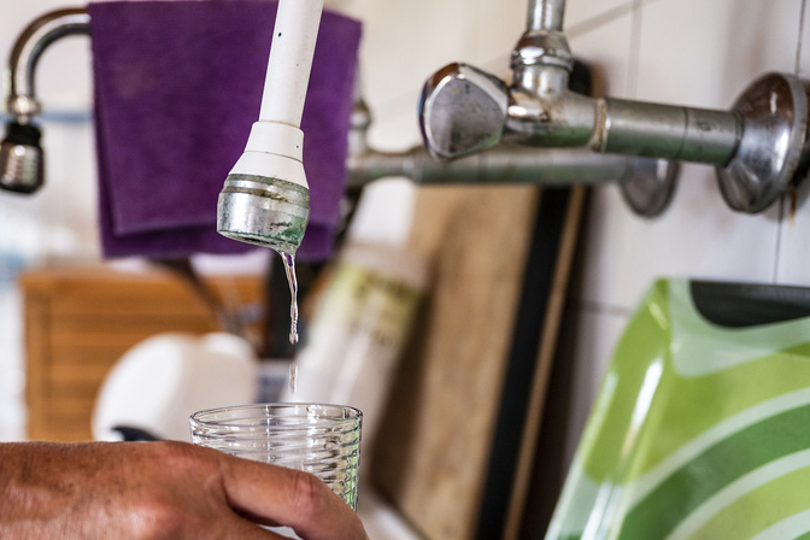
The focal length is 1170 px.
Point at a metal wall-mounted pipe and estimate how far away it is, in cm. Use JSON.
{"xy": [667, 131], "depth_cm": 54.8}
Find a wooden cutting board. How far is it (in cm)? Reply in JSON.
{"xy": [479, 367], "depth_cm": 76.0}
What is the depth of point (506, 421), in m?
0.734
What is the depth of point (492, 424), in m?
0.734
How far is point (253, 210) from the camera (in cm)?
43.3
